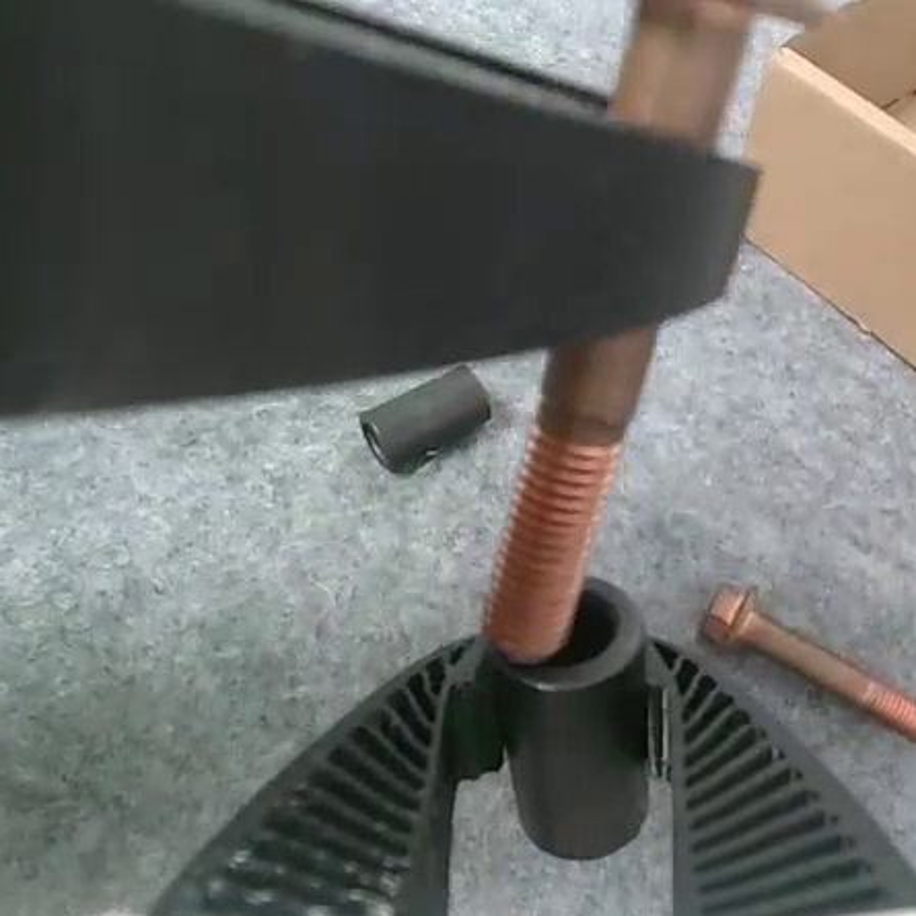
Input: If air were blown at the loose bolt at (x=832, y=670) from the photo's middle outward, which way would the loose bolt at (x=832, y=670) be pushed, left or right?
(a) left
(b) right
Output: b
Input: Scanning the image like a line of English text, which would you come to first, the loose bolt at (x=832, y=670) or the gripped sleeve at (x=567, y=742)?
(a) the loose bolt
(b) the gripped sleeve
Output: b
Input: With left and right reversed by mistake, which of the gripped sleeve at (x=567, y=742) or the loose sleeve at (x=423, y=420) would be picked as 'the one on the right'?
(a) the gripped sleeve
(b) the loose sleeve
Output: b
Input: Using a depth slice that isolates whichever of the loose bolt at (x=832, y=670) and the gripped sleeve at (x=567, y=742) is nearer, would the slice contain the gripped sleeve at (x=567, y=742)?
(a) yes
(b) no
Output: a
